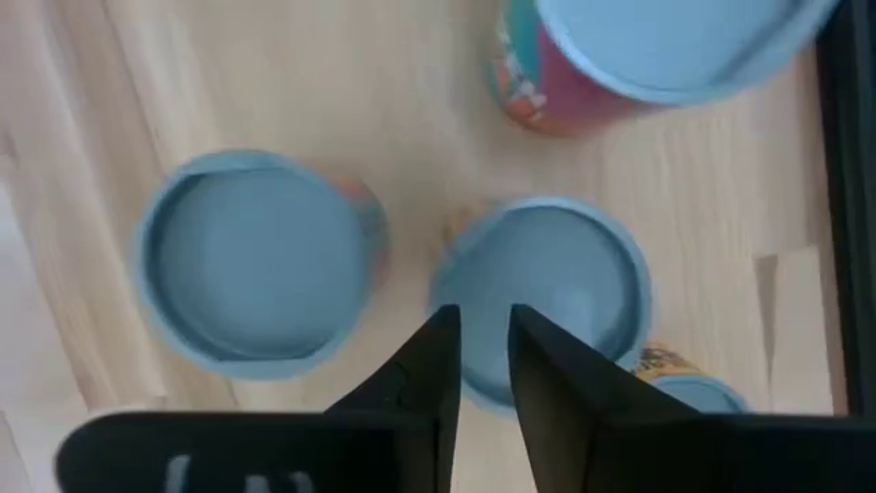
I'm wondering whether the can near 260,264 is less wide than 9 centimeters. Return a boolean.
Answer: true
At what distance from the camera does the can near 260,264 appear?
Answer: Approximately 13.8 centimeters.
